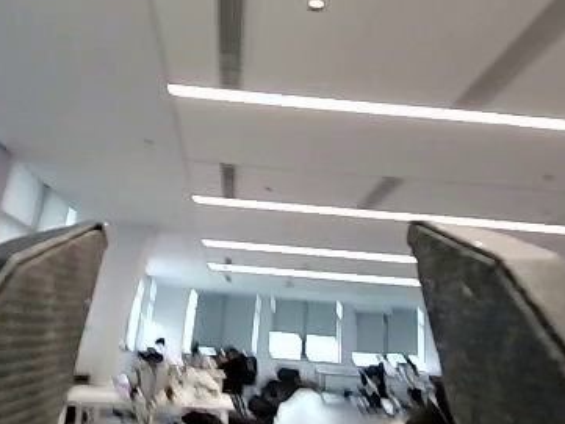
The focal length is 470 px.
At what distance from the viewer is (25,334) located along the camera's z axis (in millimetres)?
66

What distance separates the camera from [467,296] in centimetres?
7.6

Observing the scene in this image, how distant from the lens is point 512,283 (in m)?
0.066

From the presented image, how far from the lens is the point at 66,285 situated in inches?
3.05

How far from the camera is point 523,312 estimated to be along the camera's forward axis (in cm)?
6.4

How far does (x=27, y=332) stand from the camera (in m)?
0.066

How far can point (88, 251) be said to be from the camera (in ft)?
0.281

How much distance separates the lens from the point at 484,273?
0.071 metres
